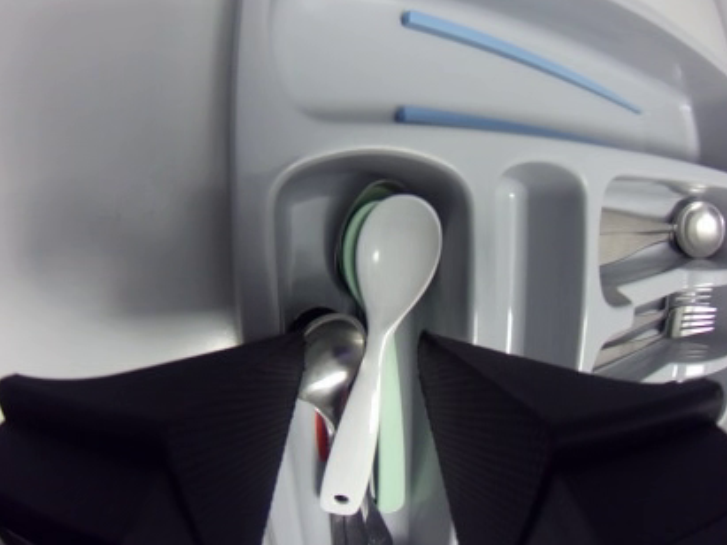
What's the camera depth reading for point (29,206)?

103 mm

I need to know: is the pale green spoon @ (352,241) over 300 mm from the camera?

no

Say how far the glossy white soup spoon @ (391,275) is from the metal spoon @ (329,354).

33 mm

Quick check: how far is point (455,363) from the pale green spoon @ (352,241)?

51 mm

